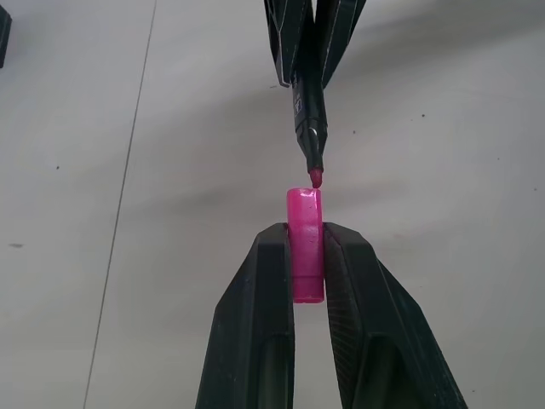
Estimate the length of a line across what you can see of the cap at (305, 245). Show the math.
True size ≈ 3.3 cm
Edges: (303, 189), (308, 303)
Size in the image = √((308 - 303)² + (303 - 189)²) = 114 px
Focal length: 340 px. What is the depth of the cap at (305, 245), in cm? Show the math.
Depth = focal length × true size / size in the image = 340 × 3.3 / 114 = 9.8 cm
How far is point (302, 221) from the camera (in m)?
0.097
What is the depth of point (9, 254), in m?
0.231
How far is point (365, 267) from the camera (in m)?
0.071
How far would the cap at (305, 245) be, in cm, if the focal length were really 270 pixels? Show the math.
Depth = focal length × true size / size in the image = 270 × 3.3 / 114 = 7.8 cm
